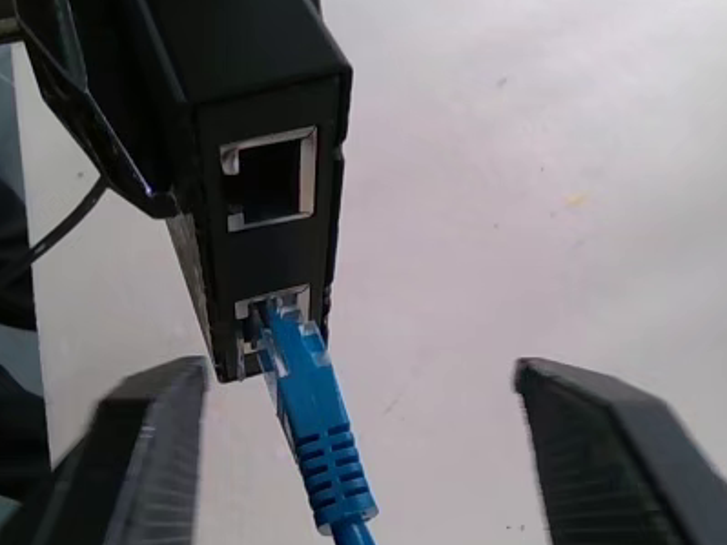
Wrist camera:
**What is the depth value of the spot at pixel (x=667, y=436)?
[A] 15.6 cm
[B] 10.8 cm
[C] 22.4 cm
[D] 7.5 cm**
D

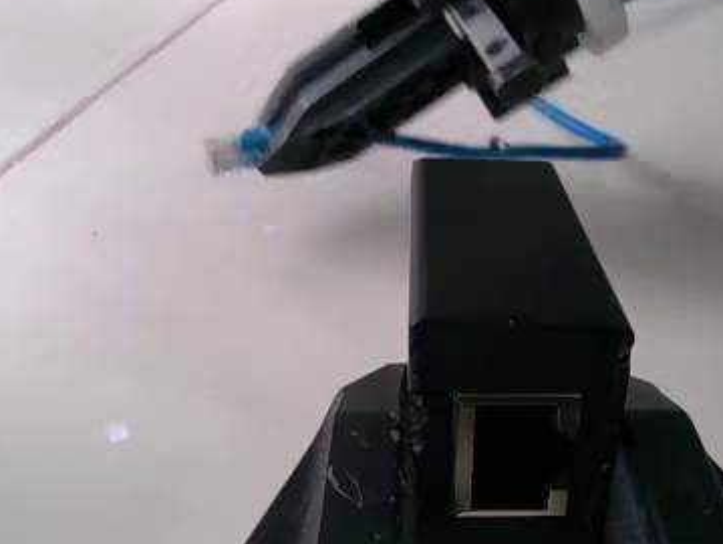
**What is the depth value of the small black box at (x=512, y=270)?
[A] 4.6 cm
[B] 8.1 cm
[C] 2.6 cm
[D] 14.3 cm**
B

